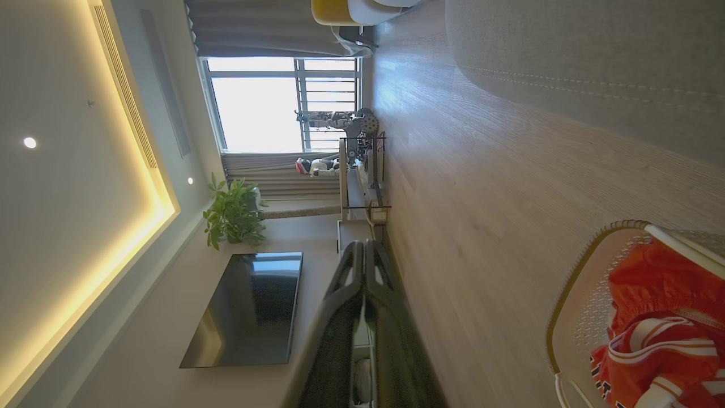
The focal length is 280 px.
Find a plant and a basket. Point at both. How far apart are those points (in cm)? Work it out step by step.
Plant: at (233, 217), depth ≈ 336.4 cm
Basket: at (578, 324), depth ≈ 41.9 cm
Difference across the image ≈ 186.3 cm
Depth difference = 336.4 - 41.9 = 294.5 cm
Distance = √(difference across the image² + depth difference²) = √(186.3² + 294.5²) = 348.5 cm
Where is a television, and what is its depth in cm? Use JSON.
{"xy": [242, 336], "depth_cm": 218.3}
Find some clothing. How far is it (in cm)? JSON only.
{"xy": [658, 367], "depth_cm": 33.9}
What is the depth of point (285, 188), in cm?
384.0
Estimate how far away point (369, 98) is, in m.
3.628
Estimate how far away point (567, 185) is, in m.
0.580
